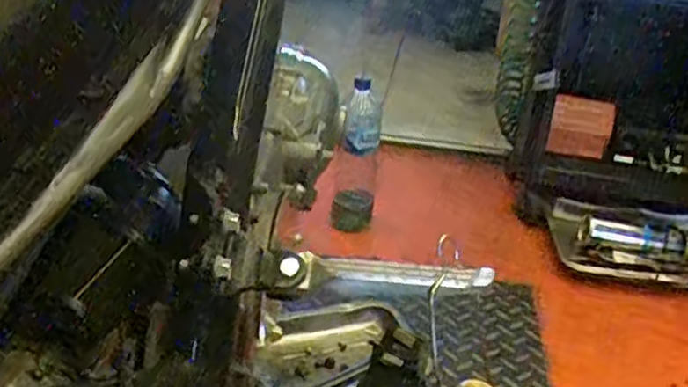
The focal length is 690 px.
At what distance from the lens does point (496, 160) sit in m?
1.95

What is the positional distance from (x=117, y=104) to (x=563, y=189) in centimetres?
142.4

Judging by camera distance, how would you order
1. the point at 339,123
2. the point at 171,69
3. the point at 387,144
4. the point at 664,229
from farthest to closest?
the point at 387,144
the point at 664,229
the point at 339,123
the point at 171,69

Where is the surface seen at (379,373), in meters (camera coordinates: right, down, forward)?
(0.026, 0.130, 0.496)

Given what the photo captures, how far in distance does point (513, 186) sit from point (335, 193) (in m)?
0.87

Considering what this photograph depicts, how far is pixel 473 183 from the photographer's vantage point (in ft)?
6.41

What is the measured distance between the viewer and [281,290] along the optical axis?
1.441 feet

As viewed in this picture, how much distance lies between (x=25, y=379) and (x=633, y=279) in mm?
1167

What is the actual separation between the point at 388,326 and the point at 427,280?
3.84 inches

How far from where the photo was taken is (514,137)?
190.8cm

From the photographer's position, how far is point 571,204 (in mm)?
1568

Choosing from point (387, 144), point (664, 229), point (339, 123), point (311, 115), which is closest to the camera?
point (311, 115)

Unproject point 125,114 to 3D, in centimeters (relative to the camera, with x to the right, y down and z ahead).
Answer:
(-10.7, -3.8, 33.5)

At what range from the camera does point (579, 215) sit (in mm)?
1555

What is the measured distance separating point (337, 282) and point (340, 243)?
908 millimetres

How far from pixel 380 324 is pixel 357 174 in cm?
103.1

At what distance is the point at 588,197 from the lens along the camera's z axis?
67.88 inches

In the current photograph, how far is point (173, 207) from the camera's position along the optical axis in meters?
0.52

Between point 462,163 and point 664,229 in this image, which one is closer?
point 664,229

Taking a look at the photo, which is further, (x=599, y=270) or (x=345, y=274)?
(x=599, y=270)

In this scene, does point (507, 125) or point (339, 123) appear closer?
point (339, 123)

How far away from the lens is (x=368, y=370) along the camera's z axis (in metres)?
0.50

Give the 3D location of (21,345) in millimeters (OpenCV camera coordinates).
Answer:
(-208, 98, 442)
